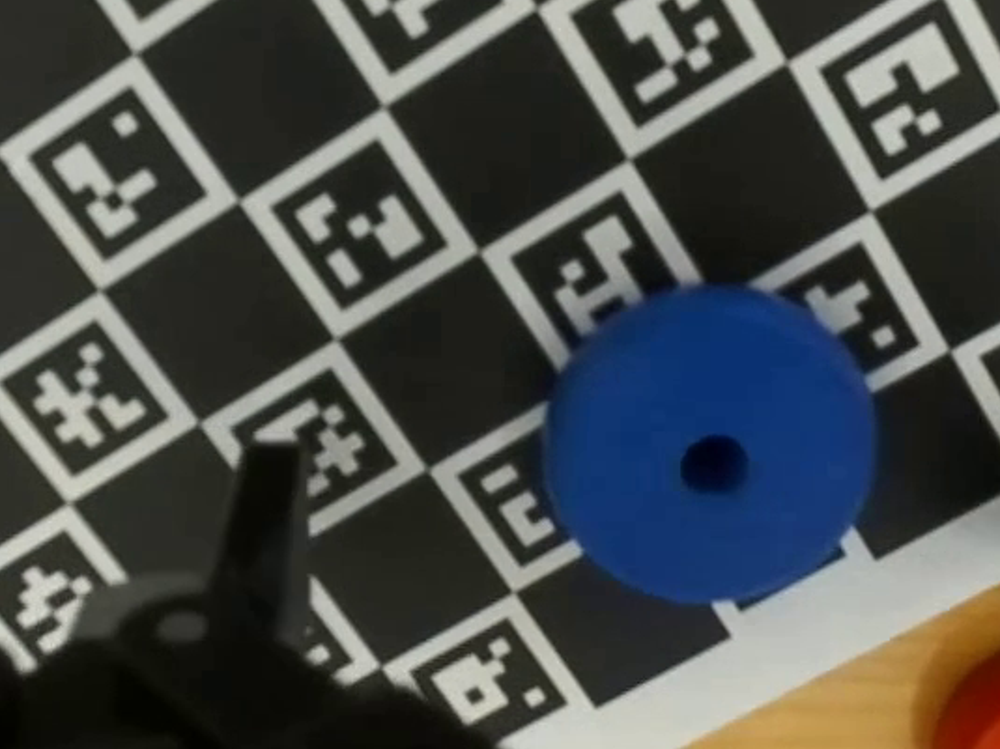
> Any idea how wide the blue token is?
38 mm.
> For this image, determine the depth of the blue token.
152 mm.
